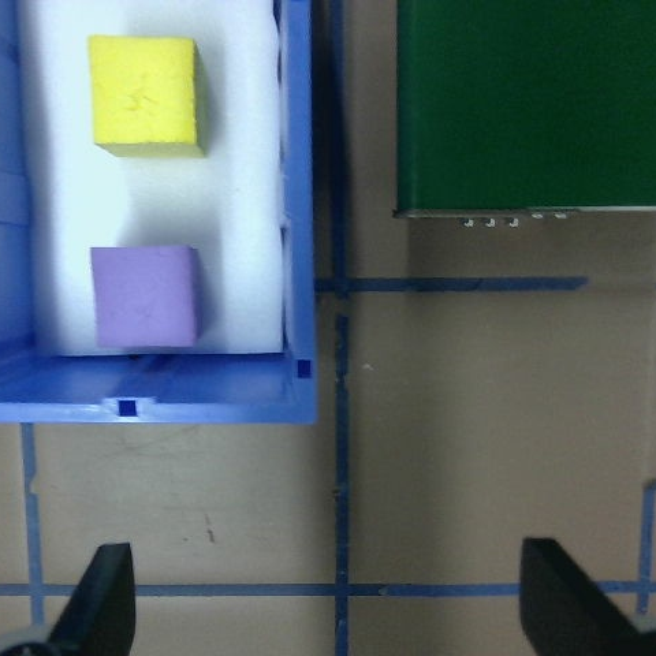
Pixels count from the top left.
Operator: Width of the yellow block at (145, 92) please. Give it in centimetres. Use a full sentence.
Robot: From the image, the width of the yellow block at (145, 92) is estimated at 6.0 cm.
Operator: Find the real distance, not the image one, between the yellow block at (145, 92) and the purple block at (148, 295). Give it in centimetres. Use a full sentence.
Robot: A string stretched from the yellow block at (145, 92) to the purple block at (148, 295) would measure 11.7 cm.
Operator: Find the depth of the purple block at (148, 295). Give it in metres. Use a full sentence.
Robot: The purple block at (148, 295) appears at a camera distance of 0.378 m.
